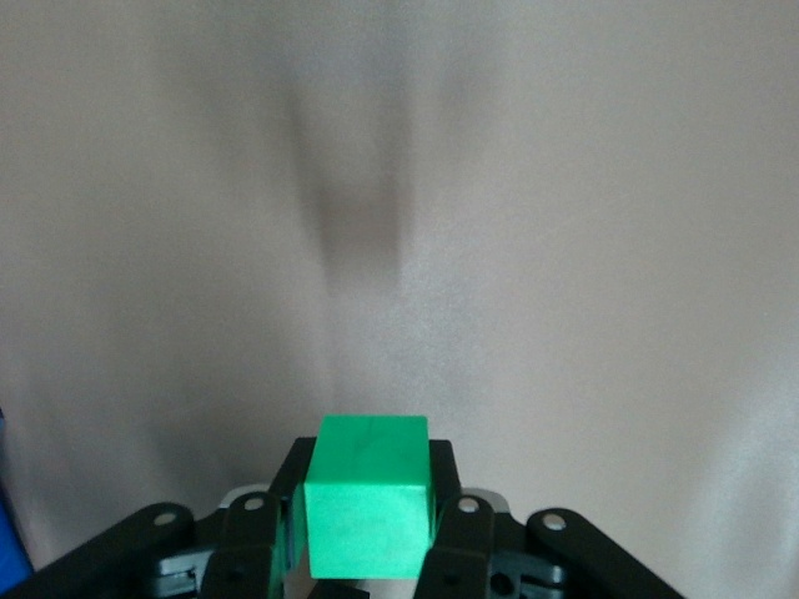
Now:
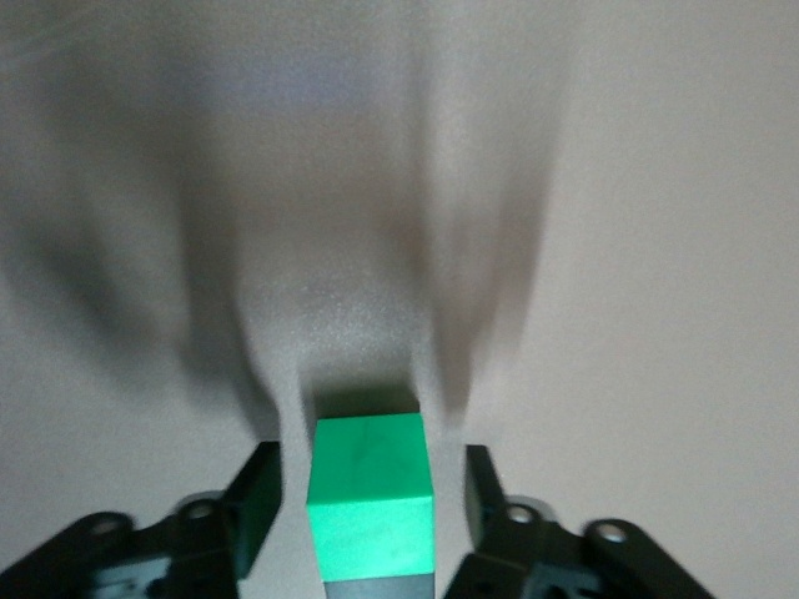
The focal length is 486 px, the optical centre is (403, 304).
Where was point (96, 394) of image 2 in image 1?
hidden
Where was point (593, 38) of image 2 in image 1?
[417, 379]
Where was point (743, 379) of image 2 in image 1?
hidden
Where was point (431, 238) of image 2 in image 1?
hidden
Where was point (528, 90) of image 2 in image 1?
[392, 399]
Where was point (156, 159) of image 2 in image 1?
[238, 431]
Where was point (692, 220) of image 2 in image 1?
[487, 443]
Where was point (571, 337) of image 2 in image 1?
hidden
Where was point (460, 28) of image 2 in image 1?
[357, 380]
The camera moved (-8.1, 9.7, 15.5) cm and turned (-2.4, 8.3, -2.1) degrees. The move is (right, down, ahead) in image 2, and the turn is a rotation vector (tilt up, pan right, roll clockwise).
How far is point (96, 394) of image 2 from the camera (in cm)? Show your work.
Same point in image 1: hidden, so can't triangulate
Estimated depth ≈ 15.2 cm
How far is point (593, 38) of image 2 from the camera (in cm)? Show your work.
Same point in image 1: (417, 379)
Lens distortion: small
Corrected for the turn = (417, 379) rotated by (2.4, -8.3, 2.1) degrees = (344, 358)
Disparity in y = 358 - 38 = 320 px
Pixels from centre = 358 - 304 = 54 px
Depth = (focal length × move down - pixels from centre × move ahead) / disparity = (486 × 9.7 - 54 × 15.5) / 320 = (4714.2 - 837) / 320 = 3877.2 / 320 = 12.1 cm
